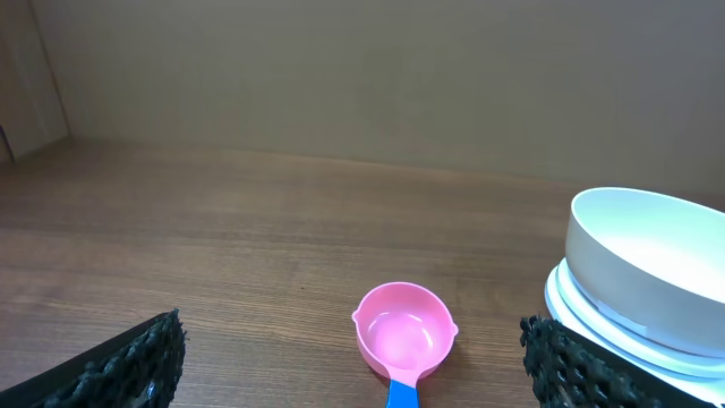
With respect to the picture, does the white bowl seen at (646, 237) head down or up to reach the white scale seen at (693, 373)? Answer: Down.
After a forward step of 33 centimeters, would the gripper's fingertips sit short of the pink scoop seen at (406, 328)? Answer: Nope.
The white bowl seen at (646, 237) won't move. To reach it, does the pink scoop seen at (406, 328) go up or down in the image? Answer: Up.
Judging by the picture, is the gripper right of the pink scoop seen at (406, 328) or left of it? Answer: Left.
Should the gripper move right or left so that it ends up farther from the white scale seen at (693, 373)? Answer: Left.
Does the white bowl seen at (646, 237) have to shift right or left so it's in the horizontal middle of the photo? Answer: Left.
